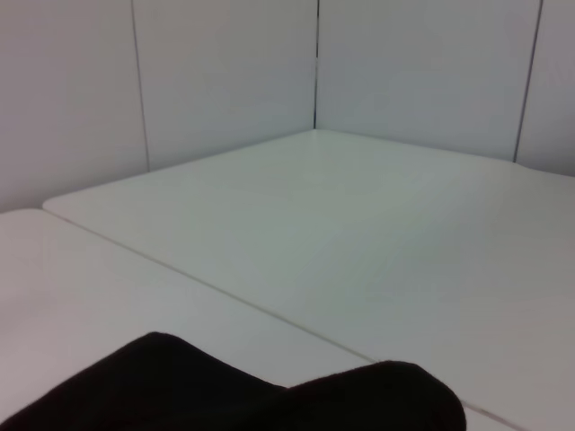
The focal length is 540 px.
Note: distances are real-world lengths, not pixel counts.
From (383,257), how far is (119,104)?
458 mm

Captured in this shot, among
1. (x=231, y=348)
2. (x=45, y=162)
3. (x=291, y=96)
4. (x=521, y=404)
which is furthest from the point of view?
(x=291, y=96)

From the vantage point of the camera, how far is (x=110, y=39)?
749 mm

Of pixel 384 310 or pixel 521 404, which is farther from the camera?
pixel 384 310

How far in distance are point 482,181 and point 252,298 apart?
46.7 cm

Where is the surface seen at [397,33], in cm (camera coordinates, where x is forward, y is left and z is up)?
(93.8, -17.9, 31.5)

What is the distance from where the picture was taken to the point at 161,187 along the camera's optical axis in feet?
2.544

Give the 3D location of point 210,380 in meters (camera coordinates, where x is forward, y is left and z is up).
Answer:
(0.359, 0.054, -0.107)

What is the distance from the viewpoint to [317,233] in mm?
619

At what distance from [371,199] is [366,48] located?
0.380 m

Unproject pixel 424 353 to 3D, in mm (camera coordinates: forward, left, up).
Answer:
(406, -98, -101)

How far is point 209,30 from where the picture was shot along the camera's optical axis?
0.865 metres

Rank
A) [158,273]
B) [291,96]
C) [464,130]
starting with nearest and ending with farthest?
1. [158,273]
2. [464,130]
3. [291,96]

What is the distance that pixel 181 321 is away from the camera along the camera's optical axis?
44.5 cm

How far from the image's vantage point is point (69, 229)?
631mm

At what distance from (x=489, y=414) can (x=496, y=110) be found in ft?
2.096

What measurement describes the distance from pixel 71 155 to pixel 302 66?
1.575ft

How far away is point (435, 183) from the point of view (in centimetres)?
79.9

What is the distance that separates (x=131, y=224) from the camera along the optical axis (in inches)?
25.30

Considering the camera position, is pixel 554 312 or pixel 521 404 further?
pixel 554 312

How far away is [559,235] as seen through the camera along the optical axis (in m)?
0.619

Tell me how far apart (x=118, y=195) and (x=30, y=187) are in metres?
0.111

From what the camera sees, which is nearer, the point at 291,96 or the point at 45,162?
the point at 45,162
